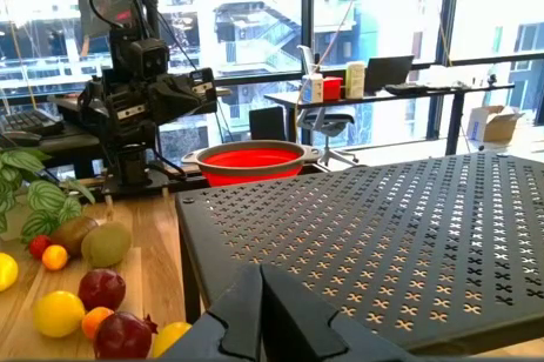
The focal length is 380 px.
Is the lemon at [60, 309] on the left or right of the gripper as seen in the photo?
left
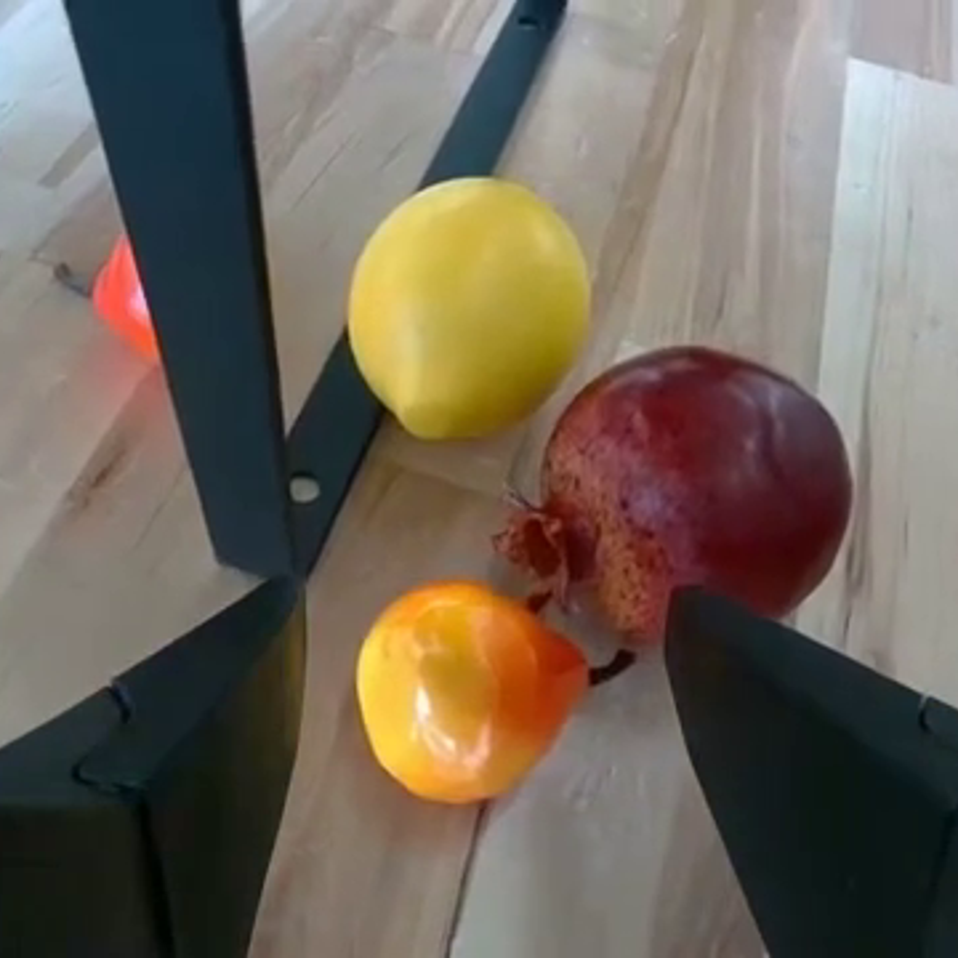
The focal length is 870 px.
Is the pomegranate on the left or right of the gripper as seen in the photo?
right
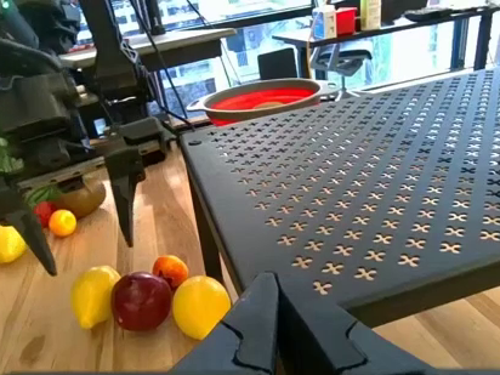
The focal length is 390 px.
Is the red fruit at [142, 290] on the left or right of the gripper as seen in the photo?
left
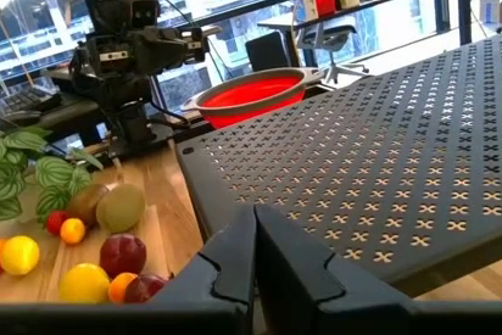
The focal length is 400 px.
Is the red fruit at [122, 252] on the left or right of the gripper as seen in the photo?
left
